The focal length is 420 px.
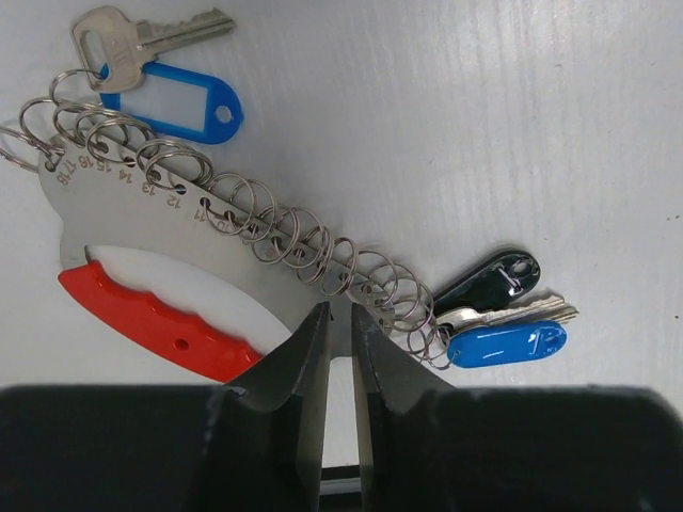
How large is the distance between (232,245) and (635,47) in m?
0.147

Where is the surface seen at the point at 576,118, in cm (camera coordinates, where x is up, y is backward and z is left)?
(4.5, -13.1, -7.3)

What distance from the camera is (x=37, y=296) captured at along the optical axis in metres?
0.190

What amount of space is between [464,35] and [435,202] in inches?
2.07

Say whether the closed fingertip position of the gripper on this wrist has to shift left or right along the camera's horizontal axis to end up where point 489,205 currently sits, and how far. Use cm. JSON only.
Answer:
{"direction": "right", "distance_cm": 5.3}

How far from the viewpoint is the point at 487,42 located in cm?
12.2

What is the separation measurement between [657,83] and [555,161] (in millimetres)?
34

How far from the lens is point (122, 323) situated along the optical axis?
0.187m

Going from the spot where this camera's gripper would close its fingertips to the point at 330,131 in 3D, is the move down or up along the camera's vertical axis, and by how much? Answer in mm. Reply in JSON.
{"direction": "up", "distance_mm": 61}

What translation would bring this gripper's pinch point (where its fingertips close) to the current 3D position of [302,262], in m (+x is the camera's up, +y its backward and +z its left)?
(0.017, -0.016, 0.015)

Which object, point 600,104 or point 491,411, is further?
point 600,104

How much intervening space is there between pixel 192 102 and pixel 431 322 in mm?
121

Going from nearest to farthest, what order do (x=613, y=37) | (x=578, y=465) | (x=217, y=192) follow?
1. (x=578, y=465)
2. (x=613, y=37)
3. (x=217, y=192)

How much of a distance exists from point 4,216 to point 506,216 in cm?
19.8

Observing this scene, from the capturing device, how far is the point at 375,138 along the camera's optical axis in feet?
0.458

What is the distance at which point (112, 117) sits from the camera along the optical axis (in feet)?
0.455

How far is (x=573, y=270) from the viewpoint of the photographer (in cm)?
15.7

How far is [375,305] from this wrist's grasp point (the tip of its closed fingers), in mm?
27

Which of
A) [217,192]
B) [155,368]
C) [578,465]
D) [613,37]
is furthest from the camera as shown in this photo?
[155,368]

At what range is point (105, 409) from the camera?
0.107 ft

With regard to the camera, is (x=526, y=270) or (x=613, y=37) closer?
(x=613, y=37)

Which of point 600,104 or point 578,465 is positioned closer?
point 578,465

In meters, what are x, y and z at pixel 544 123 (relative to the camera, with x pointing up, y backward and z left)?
(0.044, -0.132, -0.064)

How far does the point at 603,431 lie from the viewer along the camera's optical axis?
31 mm

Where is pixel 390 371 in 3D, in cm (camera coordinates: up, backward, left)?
(-2.2, -8.6, -0.9)

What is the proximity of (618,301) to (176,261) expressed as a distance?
0.177 meters

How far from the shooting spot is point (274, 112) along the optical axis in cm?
13.8
